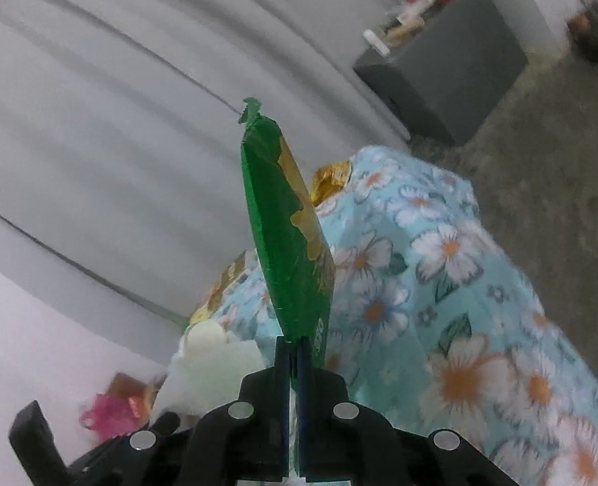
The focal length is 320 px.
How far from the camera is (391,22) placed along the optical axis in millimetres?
870

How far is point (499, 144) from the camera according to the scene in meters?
0.803

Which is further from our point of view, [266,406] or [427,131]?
[427,131]

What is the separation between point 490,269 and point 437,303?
4.3 centimetres

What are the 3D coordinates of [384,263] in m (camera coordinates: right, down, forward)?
(0.065, 0.015, 0.238)

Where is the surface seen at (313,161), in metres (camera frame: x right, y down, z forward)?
(0.051, -0.279, 1.070)

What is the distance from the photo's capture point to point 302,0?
888mm

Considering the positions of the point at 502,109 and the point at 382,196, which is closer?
the point at 382,196

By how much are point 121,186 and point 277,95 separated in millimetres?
579

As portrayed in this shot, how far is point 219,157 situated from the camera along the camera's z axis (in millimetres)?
992

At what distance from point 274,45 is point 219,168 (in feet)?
1.465

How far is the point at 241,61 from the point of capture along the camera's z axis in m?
0.876

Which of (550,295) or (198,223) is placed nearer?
(550,295)

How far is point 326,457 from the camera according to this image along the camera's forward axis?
63 millimetres

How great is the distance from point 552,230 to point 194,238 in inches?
41.54

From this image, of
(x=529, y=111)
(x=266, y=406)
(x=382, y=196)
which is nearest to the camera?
(x=266, y=406)

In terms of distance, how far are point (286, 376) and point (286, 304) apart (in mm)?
26

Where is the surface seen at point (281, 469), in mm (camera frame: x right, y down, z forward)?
(-4, 53, 61)

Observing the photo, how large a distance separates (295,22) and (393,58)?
0.376m

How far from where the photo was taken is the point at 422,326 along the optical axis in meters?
0.184

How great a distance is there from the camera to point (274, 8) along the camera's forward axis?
0.873 metres

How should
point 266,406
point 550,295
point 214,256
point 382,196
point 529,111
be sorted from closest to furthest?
point 266,406, point 382,196, point 550,295, point 529,111, point 214,256

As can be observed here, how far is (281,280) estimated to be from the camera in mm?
108
